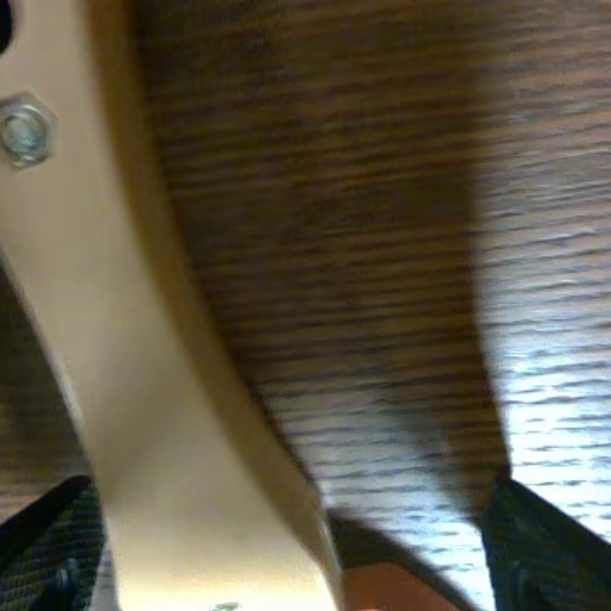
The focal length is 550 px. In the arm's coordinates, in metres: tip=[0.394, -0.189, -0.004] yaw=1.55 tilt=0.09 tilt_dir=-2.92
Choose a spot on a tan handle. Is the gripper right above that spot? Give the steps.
Tan handle: at (218, 535)
Spot straight below the gripper: (285, 505)
Gap right in the image ≈ -0.008 m
Gap up in the image ≈ 0.011 m (as if seen from straight overhead; perspective puts the point's pixel below the landing spot)
Image right, in the arm's axes = (cos(yaw), sin(yaw)) = (cos(1.55), sin(1.55)) = (0.021, 1.000)
Image up, in the arm's axes = (-sin(yaw), cos(yaw)) = (-1.000, 0.021)
Move = gap right * image right + gap up * image up = -0.008 * (0.021, 1.000) + 0.011 * (-1.000, 0.021) = (-0.011, -0.008) m
New position = tip + move = (0.394, -0.189) + (-0.011, -0.008) = (0.383, -0.197) m
Distance to move = sqrt((-0.011)^2 + (-0.008)^2) = 0.014 m
Lined up (within 0.02 m)? 0.014 < 0.02, so yes
